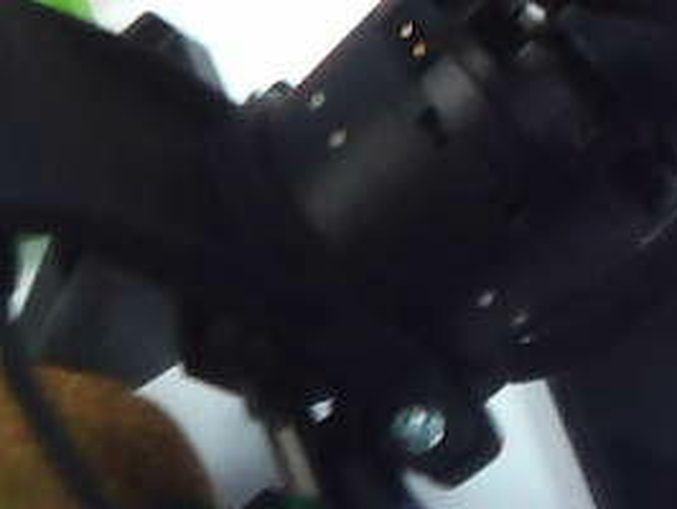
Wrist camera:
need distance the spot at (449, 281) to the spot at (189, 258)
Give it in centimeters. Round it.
4
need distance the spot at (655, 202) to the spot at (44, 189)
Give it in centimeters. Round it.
8
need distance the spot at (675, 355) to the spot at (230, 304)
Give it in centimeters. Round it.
15
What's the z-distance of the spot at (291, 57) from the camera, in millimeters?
345
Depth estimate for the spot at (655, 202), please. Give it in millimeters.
166
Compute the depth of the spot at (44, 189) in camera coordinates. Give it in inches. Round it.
6
